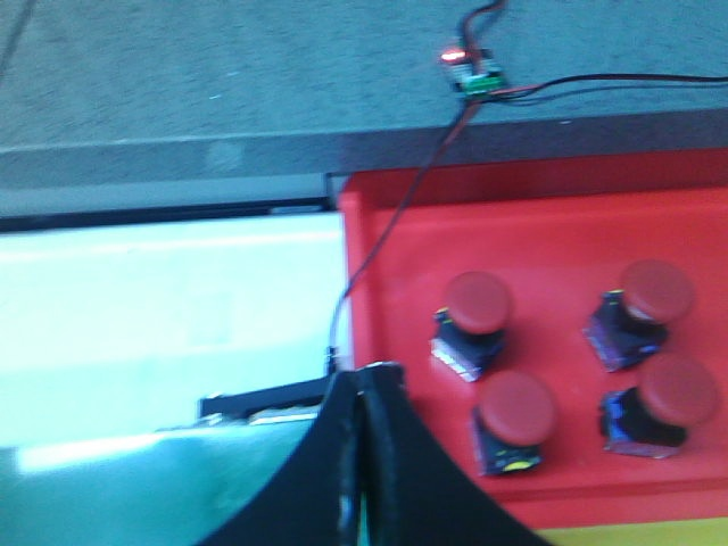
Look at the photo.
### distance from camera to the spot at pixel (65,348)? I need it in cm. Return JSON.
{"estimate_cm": 38.8}

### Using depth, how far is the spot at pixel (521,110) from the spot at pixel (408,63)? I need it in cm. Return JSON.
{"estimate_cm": 8.7}

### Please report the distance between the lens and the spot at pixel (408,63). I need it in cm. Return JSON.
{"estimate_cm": 39.7}

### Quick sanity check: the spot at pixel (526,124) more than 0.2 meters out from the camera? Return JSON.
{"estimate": true}

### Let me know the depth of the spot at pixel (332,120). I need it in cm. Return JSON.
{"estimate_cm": 36.8}

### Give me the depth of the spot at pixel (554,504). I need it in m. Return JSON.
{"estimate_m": 0.295}

